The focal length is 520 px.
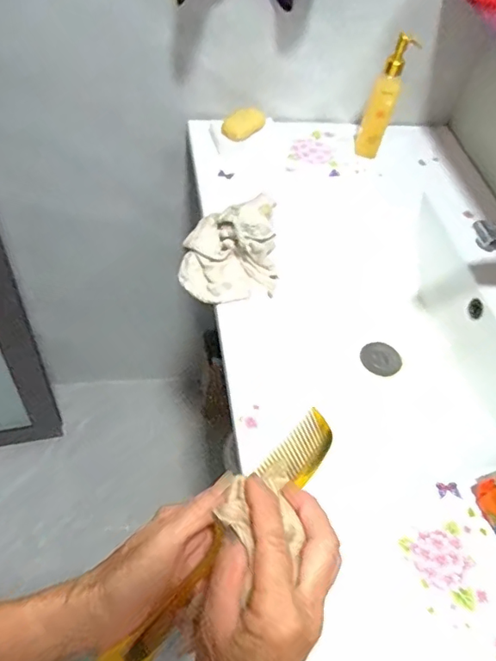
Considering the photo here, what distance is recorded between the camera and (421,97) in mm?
878

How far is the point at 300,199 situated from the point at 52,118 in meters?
0.49

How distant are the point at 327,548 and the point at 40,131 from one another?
92.2 centimetres

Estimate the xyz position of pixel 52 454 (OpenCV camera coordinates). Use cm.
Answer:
(-49.1, 31.3, 131.3)

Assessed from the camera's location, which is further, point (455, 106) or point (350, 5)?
point (455, 106)

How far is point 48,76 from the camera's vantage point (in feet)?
2.90

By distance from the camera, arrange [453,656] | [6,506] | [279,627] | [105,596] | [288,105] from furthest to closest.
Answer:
[6,506] → [288,105] → [453,656] → [105,596] → [279,627]

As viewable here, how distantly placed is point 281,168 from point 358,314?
0.835ft

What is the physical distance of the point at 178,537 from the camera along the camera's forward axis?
12.15 inches

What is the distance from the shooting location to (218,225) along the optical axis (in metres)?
0.66

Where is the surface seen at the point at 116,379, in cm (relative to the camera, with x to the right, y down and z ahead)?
(-35.6, 13.4, 141.2)

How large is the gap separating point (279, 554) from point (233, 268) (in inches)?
16.52

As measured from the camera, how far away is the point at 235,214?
643 millimetres

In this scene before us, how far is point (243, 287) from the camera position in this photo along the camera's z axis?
0.64 m

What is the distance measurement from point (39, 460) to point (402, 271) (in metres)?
0.99

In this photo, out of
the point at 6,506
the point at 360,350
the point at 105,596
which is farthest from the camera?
the point at 6,506

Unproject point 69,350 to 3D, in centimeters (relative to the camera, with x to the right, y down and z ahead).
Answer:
(-45.5, 5.2, 132.8)

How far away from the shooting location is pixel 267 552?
29.0 cm

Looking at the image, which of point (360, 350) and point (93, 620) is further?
point (360, 350)

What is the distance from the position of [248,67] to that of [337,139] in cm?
18.6

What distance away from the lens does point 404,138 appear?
0.86 metres

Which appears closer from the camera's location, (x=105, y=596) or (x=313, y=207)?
(x=105, y=596)

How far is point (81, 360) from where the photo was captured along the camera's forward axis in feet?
4.43
